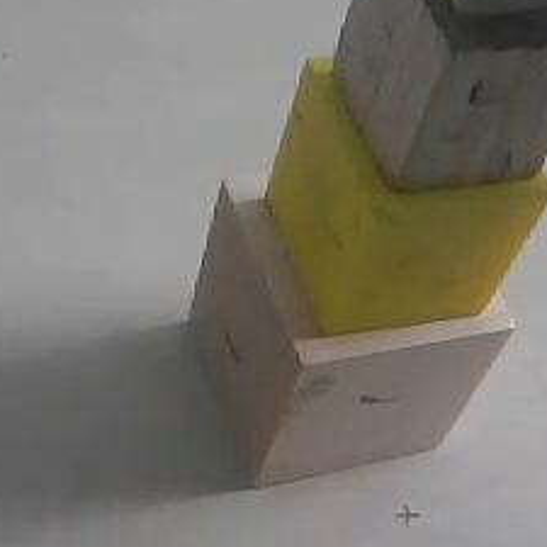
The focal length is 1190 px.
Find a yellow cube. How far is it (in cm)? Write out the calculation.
Position in the image: (387, 258)
Opposite edges: (276, 169), (499, 288)
Size in pixels = sqrt((499 - 276)^2 + (288 - 169)^2) = 253 px
Real size: about 8.1 cm
Depth = focal length * real size / size in pixels = 1190 * 8.1 / 253 = 38.1 cm
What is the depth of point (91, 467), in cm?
42.4
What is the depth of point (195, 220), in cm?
49.8
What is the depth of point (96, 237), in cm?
48.1
